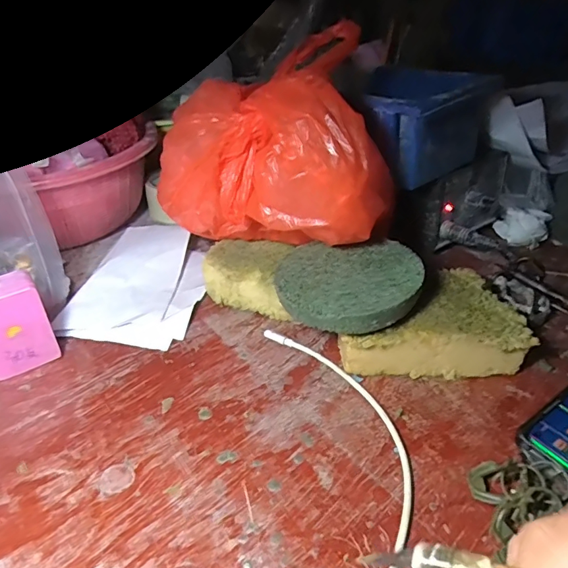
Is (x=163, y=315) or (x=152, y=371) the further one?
(x=163, y=315)

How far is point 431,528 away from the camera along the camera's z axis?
0.252 metres

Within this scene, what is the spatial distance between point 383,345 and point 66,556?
22.4 centimetres

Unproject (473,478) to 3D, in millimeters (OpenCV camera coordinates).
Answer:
(111, 114, 271)

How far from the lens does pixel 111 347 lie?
14.68 inches

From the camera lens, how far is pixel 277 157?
0.328 metres

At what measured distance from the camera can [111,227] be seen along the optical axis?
0.507m

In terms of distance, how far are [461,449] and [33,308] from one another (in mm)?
307

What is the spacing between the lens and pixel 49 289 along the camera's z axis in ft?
1.326

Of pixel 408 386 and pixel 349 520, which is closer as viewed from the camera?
pixel 349 520

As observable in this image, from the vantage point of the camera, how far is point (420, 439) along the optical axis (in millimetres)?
300

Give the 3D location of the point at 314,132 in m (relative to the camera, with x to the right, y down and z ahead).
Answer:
(0.020, -0.101, 0.310)

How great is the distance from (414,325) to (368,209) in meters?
0.089

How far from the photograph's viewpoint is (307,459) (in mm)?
289

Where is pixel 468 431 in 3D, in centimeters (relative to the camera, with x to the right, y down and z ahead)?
(12.2, 9.7, 30.5)

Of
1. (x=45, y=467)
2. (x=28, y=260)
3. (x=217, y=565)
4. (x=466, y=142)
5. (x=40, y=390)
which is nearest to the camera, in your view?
(x=217, y=565)

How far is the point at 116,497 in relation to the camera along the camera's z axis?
0.269m

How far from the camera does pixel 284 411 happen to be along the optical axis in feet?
1.052

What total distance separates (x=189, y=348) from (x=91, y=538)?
152 mm

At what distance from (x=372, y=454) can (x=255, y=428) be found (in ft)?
0.253

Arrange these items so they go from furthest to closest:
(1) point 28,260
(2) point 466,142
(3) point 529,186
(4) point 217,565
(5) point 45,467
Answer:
1. (3) point 529,186
2. (2) point 466,142
3. (1) point 28,260
4. (5) point 45,467
5. (4) point 217,565

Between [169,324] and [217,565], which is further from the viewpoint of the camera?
[169,324]

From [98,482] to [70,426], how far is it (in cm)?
5.1
